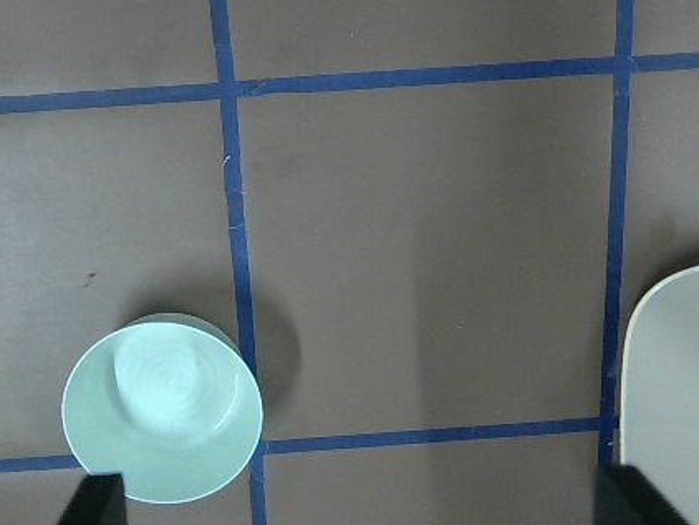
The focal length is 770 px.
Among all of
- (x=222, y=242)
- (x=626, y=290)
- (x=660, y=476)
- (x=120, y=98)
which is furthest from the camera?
(x=660, y=476)

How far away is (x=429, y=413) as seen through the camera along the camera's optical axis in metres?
0.521

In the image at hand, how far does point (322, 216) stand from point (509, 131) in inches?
4.86

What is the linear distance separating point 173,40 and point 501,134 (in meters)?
0.202

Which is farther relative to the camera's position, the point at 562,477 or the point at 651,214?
the point at 562,477

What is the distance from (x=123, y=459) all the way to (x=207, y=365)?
0.078 meters

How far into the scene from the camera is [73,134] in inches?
17.46

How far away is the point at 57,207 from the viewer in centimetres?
45.6

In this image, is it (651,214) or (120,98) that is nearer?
(120,98)

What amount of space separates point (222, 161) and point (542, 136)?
19.3 centimetres

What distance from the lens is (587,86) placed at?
0.462 m

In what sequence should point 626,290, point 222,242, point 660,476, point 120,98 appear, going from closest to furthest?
point 120,98
point 222,242
point 626,290
point 660,476

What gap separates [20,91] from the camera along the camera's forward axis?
43.3 cm

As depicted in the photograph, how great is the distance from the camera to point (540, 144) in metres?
0.471

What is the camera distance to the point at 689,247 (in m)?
0.500

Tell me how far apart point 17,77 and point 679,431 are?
1.555ft

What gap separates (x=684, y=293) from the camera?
49.8 cm

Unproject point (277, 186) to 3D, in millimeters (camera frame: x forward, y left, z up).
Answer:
(464, 44, 46)

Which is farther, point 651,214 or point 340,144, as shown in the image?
point 651,214

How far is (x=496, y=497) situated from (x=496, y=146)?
243mm

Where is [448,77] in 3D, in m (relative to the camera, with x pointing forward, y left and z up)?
(0.453, -0.058, 0.109)

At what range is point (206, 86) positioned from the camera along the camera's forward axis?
1.450 ft

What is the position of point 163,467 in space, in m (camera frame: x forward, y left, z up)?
(0.491, 0.118, -0.130)
